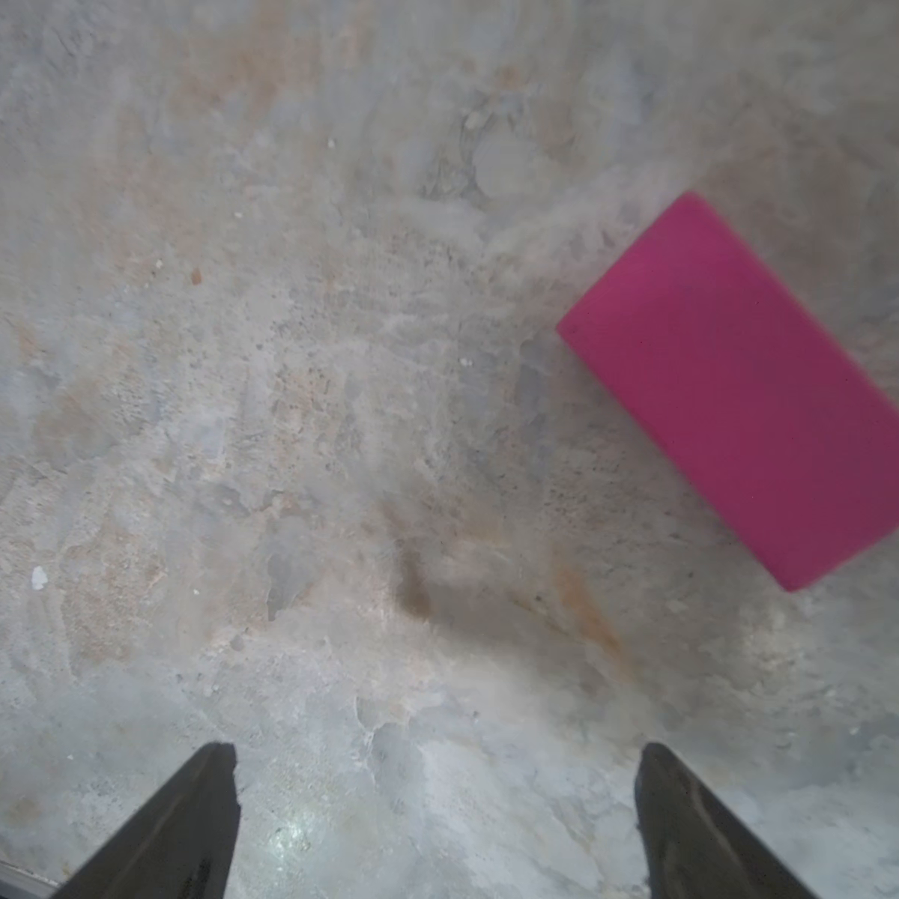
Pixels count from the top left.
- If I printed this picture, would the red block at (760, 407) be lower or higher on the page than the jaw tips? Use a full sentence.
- In the picture, the red block at (760, 407) appears higher than the jaw tips.
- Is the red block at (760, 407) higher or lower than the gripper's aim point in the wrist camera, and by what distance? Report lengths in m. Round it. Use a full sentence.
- Measured in the wrist cam image, the red block at (760, 407)'s vertical distance from the end effector's aim line is 0.06 meters up.
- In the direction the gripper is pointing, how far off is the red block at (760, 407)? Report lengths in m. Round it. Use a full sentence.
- Looking down the gripper's axis, the fingertips are behind the red block at (760, 407) by 0.02 meters.
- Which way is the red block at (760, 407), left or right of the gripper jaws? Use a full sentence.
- With the gripper as reference, the red block at (760, 407) sits to the right.
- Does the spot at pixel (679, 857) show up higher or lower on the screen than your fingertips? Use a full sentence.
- The spot at pixel (679, 857) is lower in the image.
